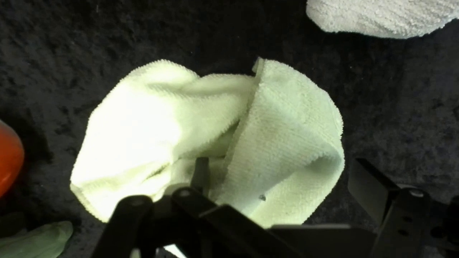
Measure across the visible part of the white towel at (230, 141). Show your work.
Real size ~ 17.9 cm
Opposite edges: (85, 136), (341, 145)
Apparent size = sqrt((341 - 85)**2 + (145 - 136)**2) = 256 px
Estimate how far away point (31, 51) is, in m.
0.191
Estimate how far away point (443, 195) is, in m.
0.250
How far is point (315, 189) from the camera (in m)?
0.169
